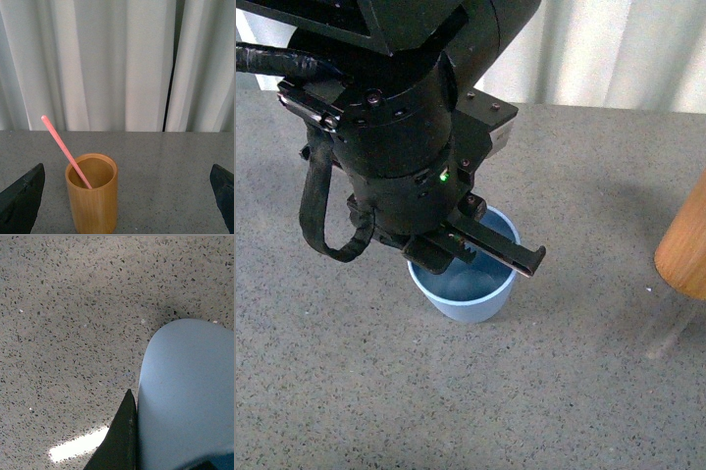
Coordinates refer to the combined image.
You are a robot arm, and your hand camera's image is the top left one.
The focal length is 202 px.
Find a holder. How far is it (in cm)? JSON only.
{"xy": [91, 197], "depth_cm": 28.2}
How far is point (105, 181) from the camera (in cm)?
35.4
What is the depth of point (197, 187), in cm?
44.0
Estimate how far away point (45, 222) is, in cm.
37.3
